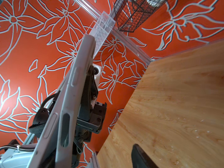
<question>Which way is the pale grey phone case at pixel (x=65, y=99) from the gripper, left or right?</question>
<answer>The answer is left.</answer>
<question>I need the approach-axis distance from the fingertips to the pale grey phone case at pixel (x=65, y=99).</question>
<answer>Estimated 0.8 cm.</answer>
